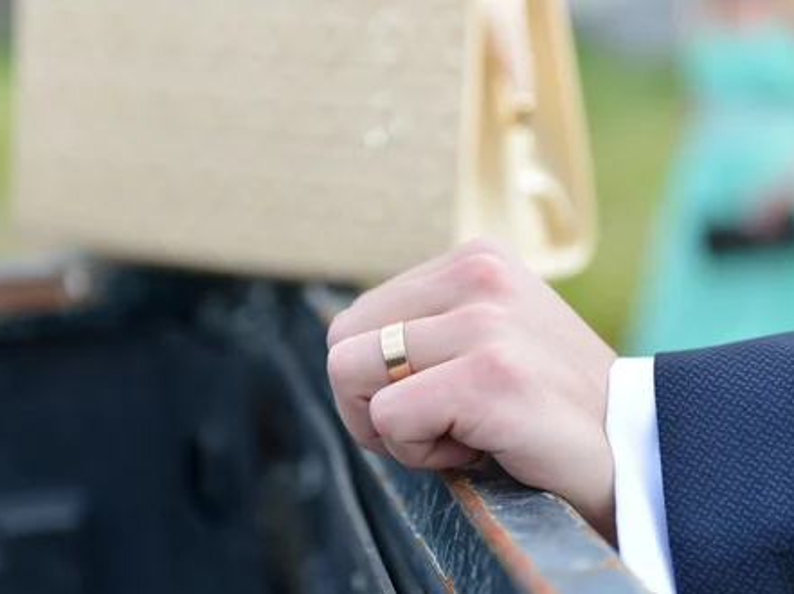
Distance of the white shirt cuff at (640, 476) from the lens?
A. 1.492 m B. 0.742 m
B
